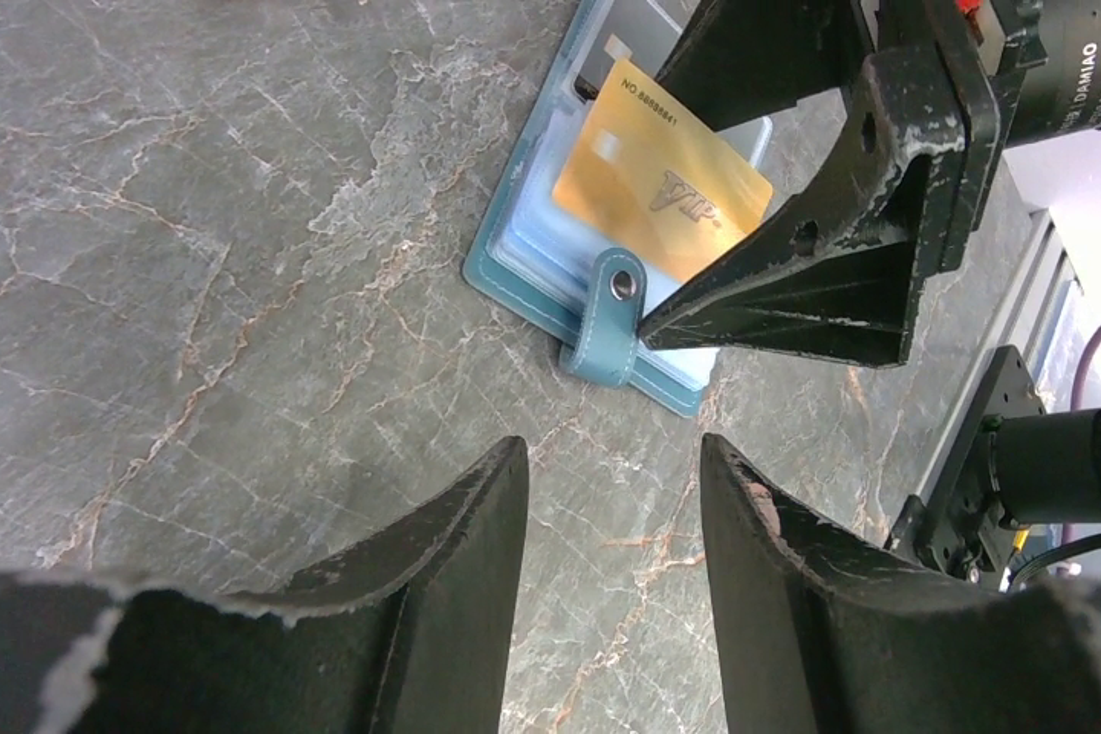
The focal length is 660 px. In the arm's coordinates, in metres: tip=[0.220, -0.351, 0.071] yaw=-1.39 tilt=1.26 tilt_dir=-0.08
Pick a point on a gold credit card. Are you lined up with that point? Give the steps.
Gold credit card: pixel (656, 182)
Spot straight below the gripper: (486, 479)
Error right in the image ≈ 0.048 m
Error up in the image ≈ 0.104 m
Image right, in the arm's axes = (cos(yaw), sin(yaw)) = (cos(-1.39), sin(-1.39)) = (0.180, -0.984)
Image up, in the arm's axes = (-sin(yaw), cos(yaw)) = (0.984, 0.180)
Move = error right × image right + error up × image up = 0.048 × (0.180, -0.984) + 0.104 × (0.984, 0.180) = (0.111, -0.029) m
Goal = tip + move = (0.220, -0.351) + (0.111, -0.029) = (0.331, -0.380) m
Length of the move = √(0.111² + (-0.029)²) = 0.115 m
Lined up (within 0.02 m)? 0.115 ≥ 0.02, so no
